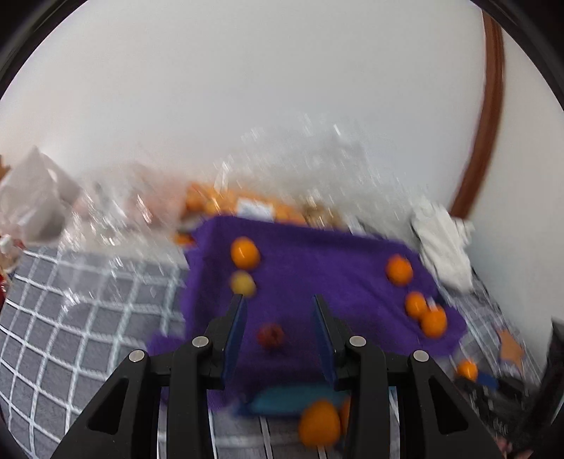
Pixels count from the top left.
Of the spot at pixel column 277, row 276 and the spot at pixel column 285, row 355, which has the smaller depth?
spot at pixel column 285, row 355
Give me the direct distance from the spot at pixel column 123, row 222 to the red fruit near column 270, row 336. In centimeters, please.
21.7
Looking from the camera, how much further away is the spot at pixel column 323, row 110 than the spot at pixel column 136, row 213? In centimeters, please.
12.7
How far off is the red fruit near column 270, row 336 from whoever took this picture? In centimeters, please.
17.3
please estimate depth for the spot at pixel column 231, row 190
In centimeters, please.
34.5
